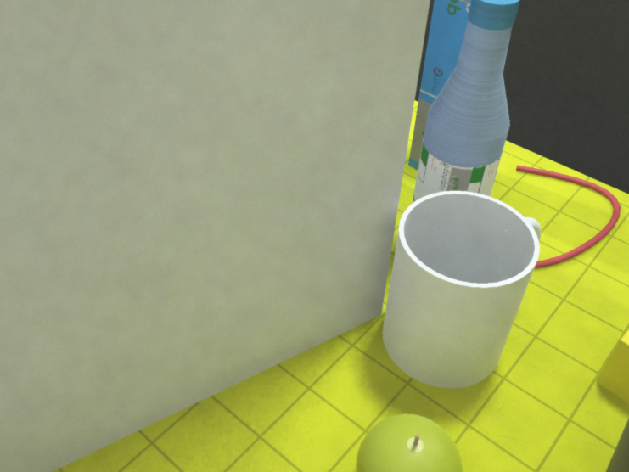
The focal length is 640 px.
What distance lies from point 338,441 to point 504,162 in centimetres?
36.4

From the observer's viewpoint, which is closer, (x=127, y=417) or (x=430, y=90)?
(x=127, y=417)

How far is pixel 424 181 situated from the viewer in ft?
1.622

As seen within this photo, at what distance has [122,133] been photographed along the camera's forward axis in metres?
0.284

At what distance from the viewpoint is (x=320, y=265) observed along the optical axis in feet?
1.397

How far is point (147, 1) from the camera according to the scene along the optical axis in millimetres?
253

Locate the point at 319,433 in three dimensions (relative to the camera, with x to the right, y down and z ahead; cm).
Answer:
(0.3, 13.4, 43.5)

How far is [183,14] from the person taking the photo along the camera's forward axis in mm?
265

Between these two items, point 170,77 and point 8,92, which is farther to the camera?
point 170,77

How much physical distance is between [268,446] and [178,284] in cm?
13.7

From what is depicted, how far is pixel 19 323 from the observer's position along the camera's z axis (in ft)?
1.052

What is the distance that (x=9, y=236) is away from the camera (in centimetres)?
28.6

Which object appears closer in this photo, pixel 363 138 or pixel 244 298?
pixel 363 138

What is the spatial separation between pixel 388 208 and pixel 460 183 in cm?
7.9

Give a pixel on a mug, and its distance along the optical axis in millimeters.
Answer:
(447, 311), 407 millimeters

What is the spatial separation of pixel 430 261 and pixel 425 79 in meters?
0.184

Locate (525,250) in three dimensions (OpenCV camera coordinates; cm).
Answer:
(14.3, 1.0, 43.4)

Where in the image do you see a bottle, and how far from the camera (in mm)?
(471, 103), 438 mm

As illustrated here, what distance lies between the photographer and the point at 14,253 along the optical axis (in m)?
0.293
